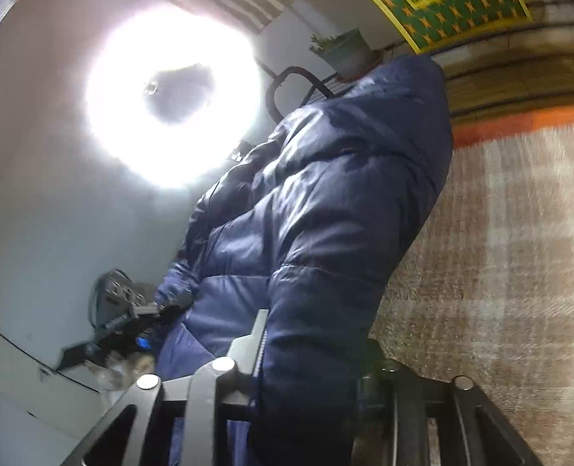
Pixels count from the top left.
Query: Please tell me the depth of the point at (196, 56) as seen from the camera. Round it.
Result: Estimated at 12 in.
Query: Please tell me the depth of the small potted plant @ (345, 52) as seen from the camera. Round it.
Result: Estimated at 22 in.
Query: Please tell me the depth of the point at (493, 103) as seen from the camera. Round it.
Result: Estimated at 18 in.
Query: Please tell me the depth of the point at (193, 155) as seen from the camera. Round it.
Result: Estimated at 17 in.
